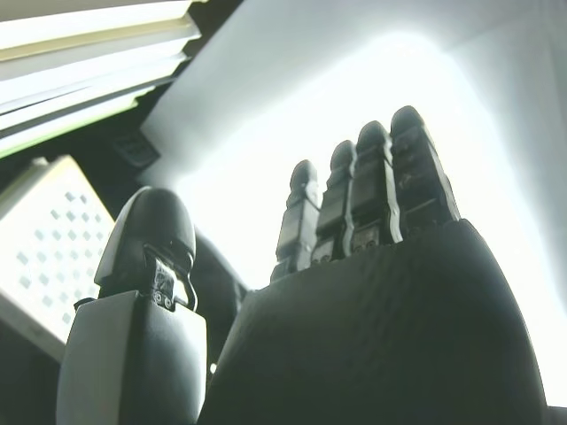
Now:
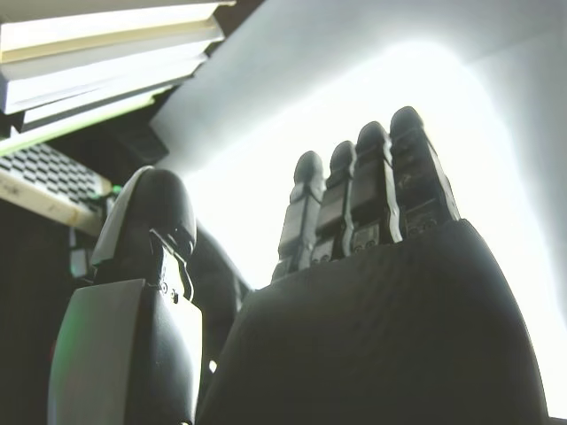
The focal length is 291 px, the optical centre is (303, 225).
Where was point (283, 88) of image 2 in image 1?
[269, 86]
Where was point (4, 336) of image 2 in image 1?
[5, 345]
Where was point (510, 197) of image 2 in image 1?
[501, 185]
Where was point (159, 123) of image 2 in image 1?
[149, 127]
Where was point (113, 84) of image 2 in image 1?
[91, 86]
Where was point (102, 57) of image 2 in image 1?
[74, 59]
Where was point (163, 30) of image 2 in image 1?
[137, 30]
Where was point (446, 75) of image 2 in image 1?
[429, 64]
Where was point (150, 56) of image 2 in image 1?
[125, 56]
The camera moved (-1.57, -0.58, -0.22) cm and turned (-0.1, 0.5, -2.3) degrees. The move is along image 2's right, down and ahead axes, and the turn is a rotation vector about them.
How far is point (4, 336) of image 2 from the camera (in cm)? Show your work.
Same point in image 1: (5, 345)
Lens distortion: too large to triangulate
Depth ≈ 54.8 cm
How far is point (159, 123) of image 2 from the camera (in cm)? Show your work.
Same point in image 1: (149, 127)
Lens distortion: small
Without the rotation = (149, 127) rotated by (0.1, -0.5, 2.3) degrees = (150, 120)
Disparity in x = 150 - 159 = -9 px, too small to triangulate
Depth ≈ 50.1 cm
